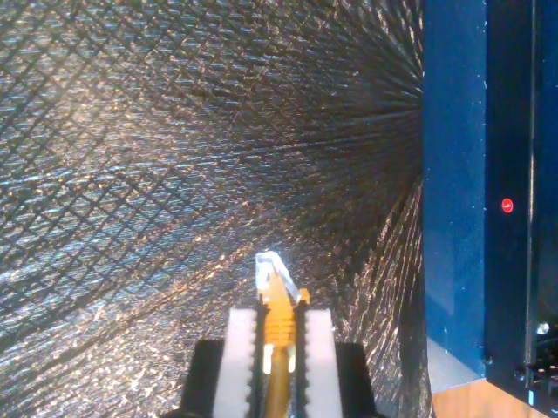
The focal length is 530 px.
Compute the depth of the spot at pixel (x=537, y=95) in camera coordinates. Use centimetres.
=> About 36.5 centimetres.
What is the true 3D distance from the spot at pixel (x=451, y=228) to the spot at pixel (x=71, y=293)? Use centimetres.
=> Roughly 27.0 centimetres.
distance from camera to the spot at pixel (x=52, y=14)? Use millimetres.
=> 247 millimetres.
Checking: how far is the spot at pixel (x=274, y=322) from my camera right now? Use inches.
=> Roughly 5.3 inches.
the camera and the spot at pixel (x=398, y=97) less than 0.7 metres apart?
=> yes
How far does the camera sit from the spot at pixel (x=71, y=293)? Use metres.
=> 0.262 metres or so.
